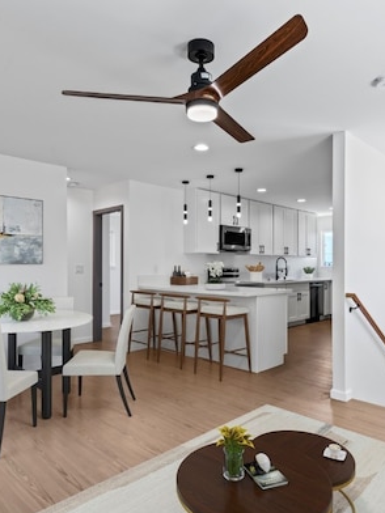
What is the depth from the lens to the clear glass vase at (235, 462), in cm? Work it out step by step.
Edges: (234, 448), (233, 482)
Actual span across the line of sight ≈ 14.1 cm
Apparent span = √((234 - 233)² + (482 - 448)²) = 34 px
Focal length ≈ 380 px
Depth = focal length · actual span / apparent span = 380 · 14.1 / 34 = 157.6 cm
